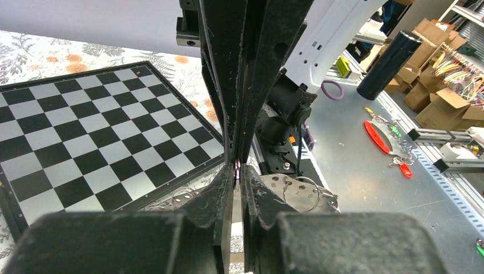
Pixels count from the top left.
[request] Forward distance along the gripper's pointing direction, fingertips to the chessboard near x=108, y=141? A rough figure will do.
[reply] 7 inches
[request] For the chessboard near x=108, y=141, what's the left/right correction for the gripper? A rough figure will do.
[reply] 8 inches to the left
